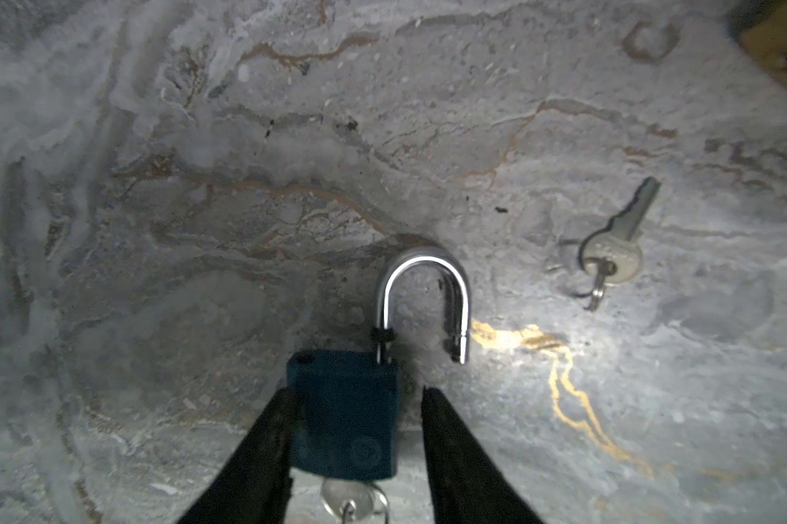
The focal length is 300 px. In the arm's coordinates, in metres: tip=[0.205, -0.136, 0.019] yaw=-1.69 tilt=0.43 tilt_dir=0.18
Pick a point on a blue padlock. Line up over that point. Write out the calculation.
Blue padlock: pixel (344, 416)
Spot straight below the gripper: (357, 413)
Offset right in the image ≈ -0.004 m
Offset up in the image ≈ 0.000 m
Image right, in the arm's axes = (cos(yaw), sin(yaw)) = (cos(-1.69), sin(-1.69)) = (-0.119, -0.993)
Image up, in the arm's axes = (-sin(yaw), cos(yaw)) = (0.993, -0.119)
Move = offset right × image right + offset up × image up = -0.004 × (-0.119, -0.993) + 0.000 × (0.993, -0.119) = (0.000, 0.004) m
New position = tip + move = (0.205, -0.136) + (0.000, 0.004) = (0.205, -0.132) m
Distance to move = √(0.000² + 0.004²) = 0.004 m
Lined up to begin with (within 0.02 m)? 0.004 < 0.02, so yes
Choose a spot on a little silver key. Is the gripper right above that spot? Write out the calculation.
Little silver key: pixel (350, 496)
Spot straight below the gripper: (357, 413)
Offset right in the image ≈ -0.005 m
Offset up in the image ≈ -0.041 m
Image right, in the arm's axes = (cos(yaw), sin(yaw)) = (cos(-1.69), sin(-1.69)) = (-0.119, -0.993)
Image up, in the arm's axes = (-sin(yaw), cos(yaw)) = (0.993, -0.119)
Move = offset right × image right + offset up × image up = -0.005 × (-0.119, -0.993) + (-0.041) × (0.993, -0.119) = (-0.040, 0.010) m
New position = tip + move = (0.205, -0.136) + (-0.040, 0.010) = (0.165, -0.126) m
Distance to move = √((-0.040)² + 0.010²) = 0.041 m
Lined up (within 0.02 m)? 0.041 ≥ 0.02, so no
